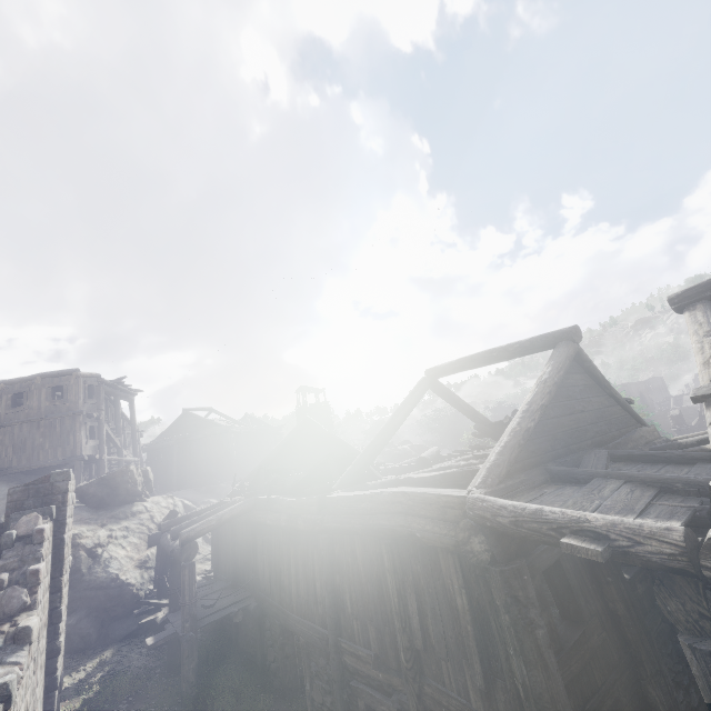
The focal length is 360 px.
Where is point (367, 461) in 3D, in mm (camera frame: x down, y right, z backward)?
(2921, 321, -9789)

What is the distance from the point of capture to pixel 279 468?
13.8 m

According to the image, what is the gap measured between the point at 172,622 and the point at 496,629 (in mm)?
10877

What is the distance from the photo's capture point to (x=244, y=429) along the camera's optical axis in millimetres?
41438

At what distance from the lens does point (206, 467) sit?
121 feet

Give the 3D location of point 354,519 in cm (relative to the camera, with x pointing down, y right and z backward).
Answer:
(347, -1, -754)

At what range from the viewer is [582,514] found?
414 cm

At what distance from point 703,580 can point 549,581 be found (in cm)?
287

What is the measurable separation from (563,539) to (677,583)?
0.99m

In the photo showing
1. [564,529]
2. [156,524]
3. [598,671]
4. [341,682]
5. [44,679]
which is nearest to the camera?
[564,529]

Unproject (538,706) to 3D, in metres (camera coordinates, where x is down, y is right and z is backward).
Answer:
(4.20, 2.19, -4.26)

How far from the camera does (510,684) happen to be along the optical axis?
4668 mm

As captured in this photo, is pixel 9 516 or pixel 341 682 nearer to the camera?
pixel 341 682

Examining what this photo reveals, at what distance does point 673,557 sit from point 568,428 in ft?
14.8

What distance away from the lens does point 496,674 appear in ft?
15.9

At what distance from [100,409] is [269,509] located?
20.4 metres

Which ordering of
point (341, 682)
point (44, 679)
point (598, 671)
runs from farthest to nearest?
1. point (44, 679)
2. point (341, 682)
3. point (598, 671)

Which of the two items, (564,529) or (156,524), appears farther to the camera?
(156,524)

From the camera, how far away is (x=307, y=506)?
934 centimetres

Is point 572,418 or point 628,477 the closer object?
point 628,477

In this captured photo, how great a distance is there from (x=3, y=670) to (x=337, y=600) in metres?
5.83

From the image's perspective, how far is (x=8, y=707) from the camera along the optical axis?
528 centimetres

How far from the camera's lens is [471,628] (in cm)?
507
